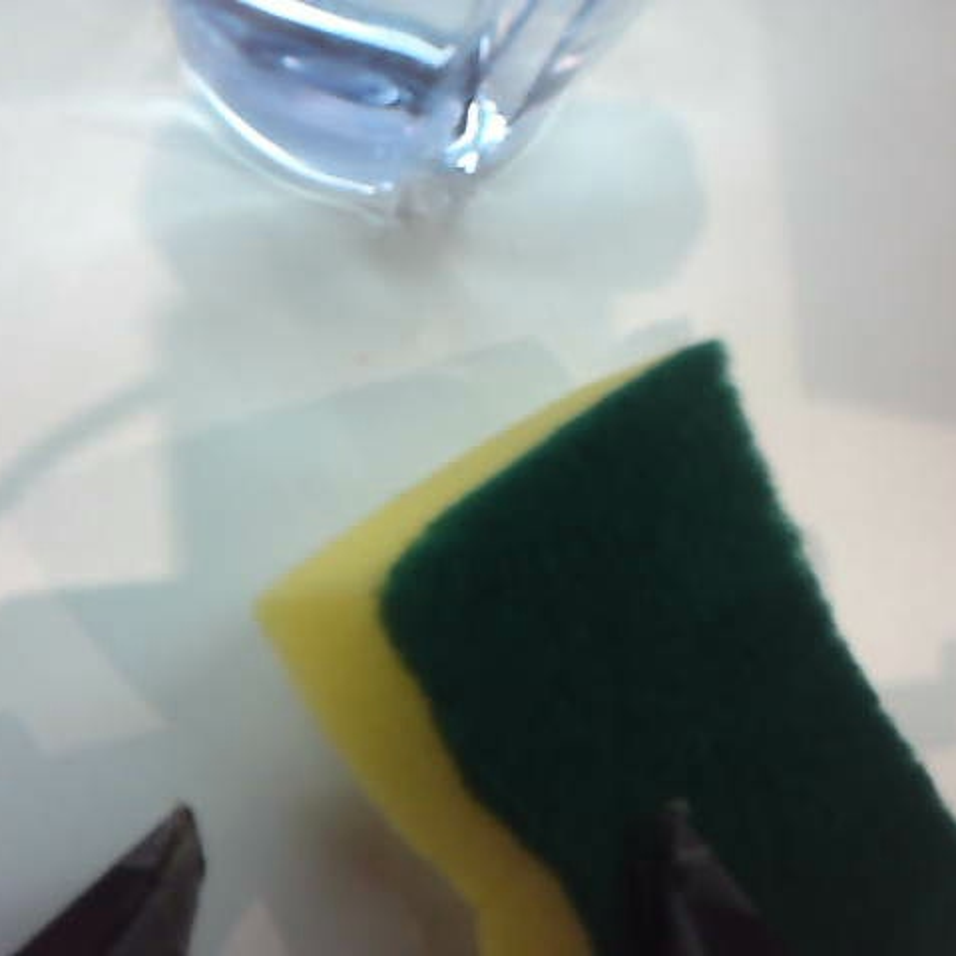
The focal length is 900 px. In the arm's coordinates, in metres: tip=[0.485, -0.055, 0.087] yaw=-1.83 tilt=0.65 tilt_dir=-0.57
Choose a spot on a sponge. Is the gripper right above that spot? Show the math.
Sponge: at (578, 636)
Where the gripper would land: (389, 768)
Error right in the image: about 0.026 m
Error up in the image: about 0.019 m
Image right, in the arm's axes = (cos(yaw), sin(yaw)) = (cos(-1.83), sin(-1.83)) = (-0.256, -0.967)
Image up, in the arm's axes = (-sin(yaw), cos(yaw)) = (0.967, -0.256)
Move = error right * image right + error up * image up = 0.026 * (-0.256, -0.967) + 0.019 * (0.967, -0.256) = (0.012, -0.030) m
Target = tip + move = (0.485, -0.055) + (0.012, -0.030) = (0.497, -0.085) m
Length of the move = sqrt(0.012^2 + (-0.030)^2) = 0.032 m
Lined up (within 0.02 m)? 0.032 >= 0.02, so no
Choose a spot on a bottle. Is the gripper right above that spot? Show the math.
Bottle: at (383, 104)
Where the gripper would land: (389, 768)
Error right in the image: about -0.006 m
Error up in the image: about 0.090 m
Image right, in the arm's axes = (cos(yaw), sin(yaw)) = (cos(-1.83), sin(-1.83)) = (-0.256, -0.967)
Image up, in the arm's axes = (-sin(yaw), cos(yaw)) = (0.967, -0.256)
Move = error right * image right + error up * image up = -0.006 * (-0.256, -0.967) + 0.090 * (0.967, -0.256) = (0.089, -0.017) m
Target = tip + move = (0.485, -0.055) + (0.089, -0.017) = (0.574, -0.072) m
Length of the move = sqrt(0.089^2 + (-0.017)^2) = 0.091 m
Lined up (within 0.02 m)? 0.091 >= 0.02, so no
